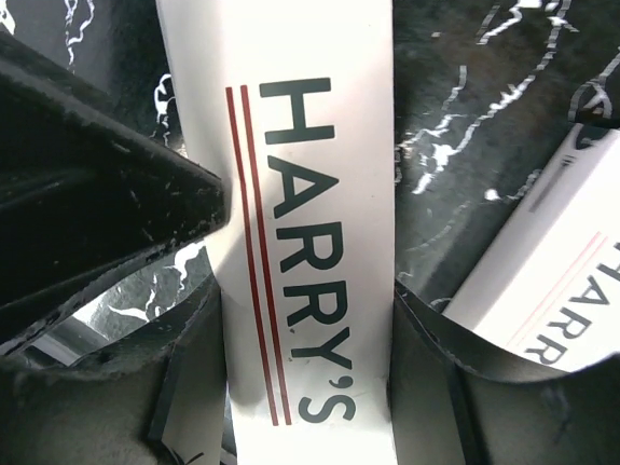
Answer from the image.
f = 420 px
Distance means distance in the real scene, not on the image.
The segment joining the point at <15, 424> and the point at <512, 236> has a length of 0.193 m.
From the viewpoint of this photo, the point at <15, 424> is 0.031 m away.
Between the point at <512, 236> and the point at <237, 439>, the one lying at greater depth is the point at <512, 236>.
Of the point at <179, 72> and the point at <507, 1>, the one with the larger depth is the point at <507, 1>.
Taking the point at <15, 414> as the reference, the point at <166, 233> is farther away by 0.063 m.
